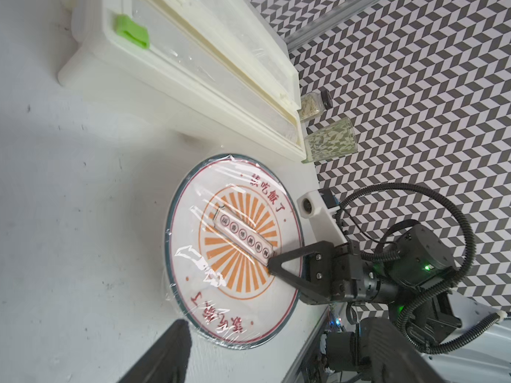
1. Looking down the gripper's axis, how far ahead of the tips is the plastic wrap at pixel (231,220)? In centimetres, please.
15.0 centimetres
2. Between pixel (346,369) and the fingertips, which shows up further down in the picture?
pixel (346,369)
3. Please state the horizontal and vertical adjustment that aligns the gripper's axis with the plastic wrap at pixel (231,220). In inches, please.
left: 1.1 inches / down: 2.7 inches
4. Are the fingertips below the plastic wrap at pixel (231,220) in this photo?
yes
